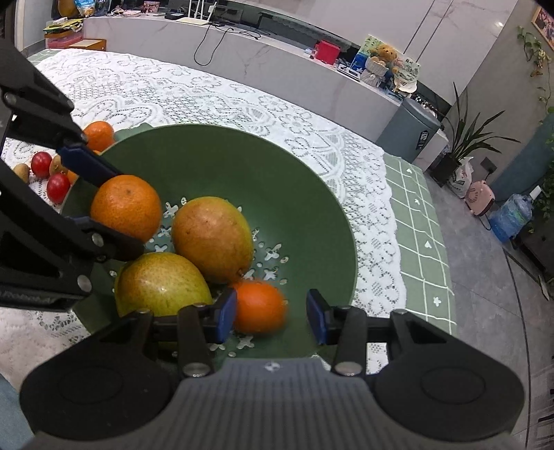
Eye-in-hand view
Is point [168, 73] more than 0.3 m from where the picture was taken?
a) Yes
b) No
a

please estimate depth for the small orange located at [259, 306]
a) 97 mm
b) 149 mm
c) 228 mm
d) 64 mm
b

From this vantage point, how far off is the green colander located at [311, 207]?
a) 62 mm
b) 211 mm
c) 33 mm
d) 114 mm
b

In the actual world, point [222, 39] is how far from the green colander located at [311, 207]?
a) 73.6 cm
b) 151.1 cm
b

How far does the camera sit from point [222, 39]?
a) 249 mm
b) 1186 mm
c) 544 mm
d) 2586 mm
b

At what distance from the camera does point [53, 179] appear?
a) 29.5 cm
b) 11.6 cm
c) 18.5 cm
c

